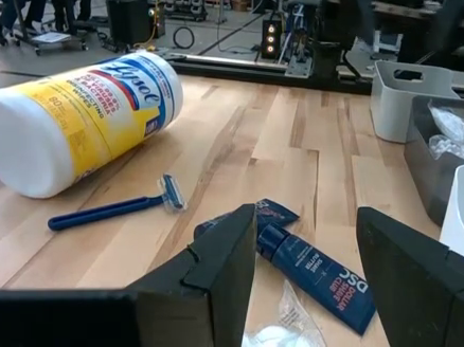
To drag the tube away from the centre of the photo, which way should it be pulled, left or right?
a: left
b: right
b
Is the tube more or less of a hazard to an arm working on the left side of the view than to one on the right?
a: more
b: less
b
